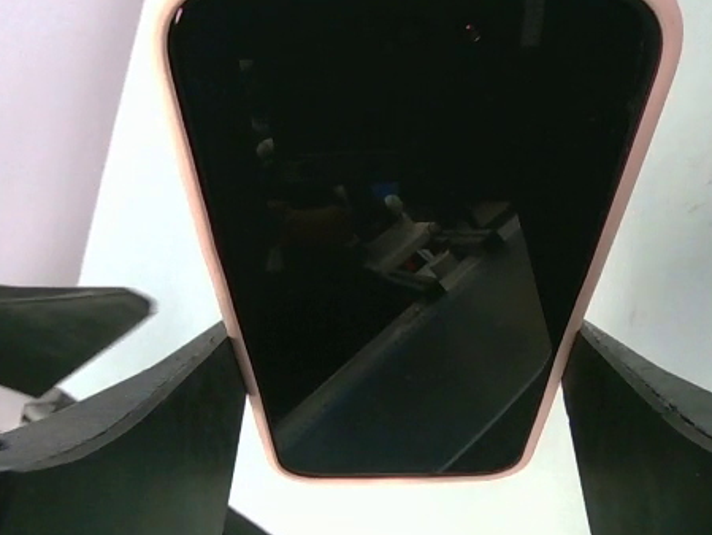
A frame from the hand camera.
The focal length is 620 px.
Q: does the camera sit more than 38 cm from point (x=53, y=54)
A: Yes.
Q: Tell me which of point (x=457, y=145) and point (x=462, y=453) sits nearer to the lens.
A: Point (x=457, y=145).
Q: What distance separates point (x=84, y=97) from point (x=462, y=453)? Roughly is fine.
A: 71 cm.
